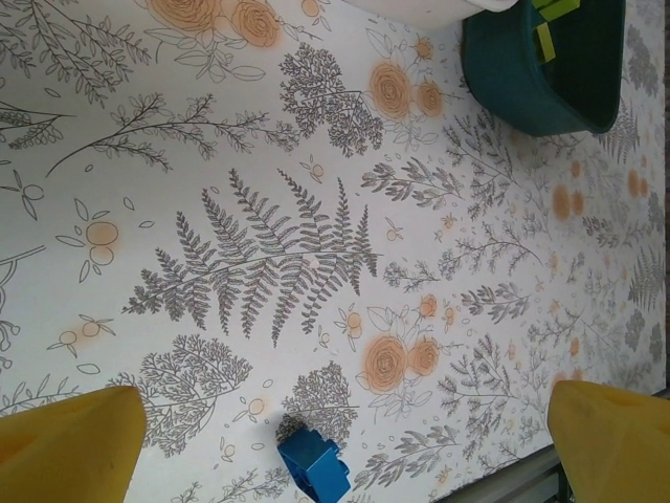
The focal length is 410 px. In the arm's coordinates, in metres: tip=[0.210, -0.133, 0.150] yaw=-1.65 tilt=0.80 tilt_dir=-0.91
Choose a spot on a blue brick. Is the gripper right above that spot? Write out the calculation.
Blue brick: at (314, 468)
Where the gripper would land: (177, 334)
Offset right in the image ≈ 0.062 m
Offset up in the image ≈ -0.073 m
Image right, in the arm's axes = (cos(yaw), sin(yaw)) = (cos(-1.65), sin(-1.65)) = (-0.079, -0.997)
Image up, in the arm's axes = (-sin(yaw), cos(yaw)) = (0.997, -0.079)
Move = offset right · image right + offset up · image up = 0.062 · (-0.079, -0.997) + (-0.073) · (0.997, -0.079) = (-0.078, -0.056) m
New position = tip + move = (0.210, -0.133) + (-0.078, -0.056) = (0.132, -0.189) m
Distance to move = √((-0.078)² + (-0.056)²) = 0.096 m
Lined up (within 0.02 m)? 0.096 ≥ 0.02, so no
